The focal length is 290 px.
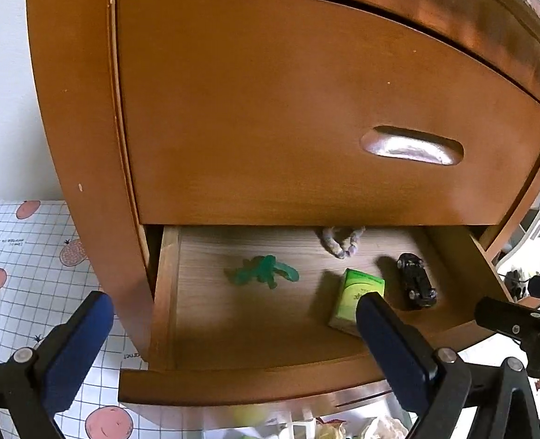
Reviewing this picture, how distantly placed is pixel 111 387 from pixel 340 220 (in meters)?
0.372

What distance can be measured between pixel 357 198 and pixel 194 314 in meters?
0.170

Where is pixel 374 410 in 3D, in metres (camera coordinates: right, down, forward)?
(0.168, 0.287, 0.345)

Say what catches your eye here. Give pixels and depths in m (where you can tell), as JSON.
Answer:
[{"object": "car", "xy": [417, 281], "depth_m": 0.286}, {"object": "green box", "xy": [354, 294]}]

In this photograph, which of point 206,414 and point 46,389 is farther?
point 206,414

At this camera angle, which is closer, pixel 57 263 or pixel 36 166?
pixel 57 263

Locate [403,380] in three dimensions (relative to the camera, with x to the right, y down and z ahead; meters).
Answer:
(0.043, 0.049, 0.072)

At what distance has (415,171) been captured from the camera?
18.9 centimetres

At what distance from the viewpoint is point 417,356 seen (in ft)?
0.229

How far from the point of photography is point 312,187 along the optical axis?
0.604 ft

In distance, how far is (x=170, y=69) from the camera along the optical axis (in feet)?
0.385

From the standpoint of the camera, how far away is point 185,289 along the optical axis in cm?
26.0

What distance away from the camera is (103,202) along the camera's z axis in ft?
0.511

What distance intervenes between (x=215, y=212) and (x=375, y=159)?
11.0 centimetres

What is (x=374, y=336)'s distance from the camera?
94mm

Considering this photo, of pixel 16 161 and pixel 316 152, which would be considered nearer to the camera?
pixel 316 152

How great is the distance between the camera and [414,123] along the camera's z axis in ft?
0.527

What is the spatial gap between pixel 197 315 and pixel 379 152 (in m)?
0.200
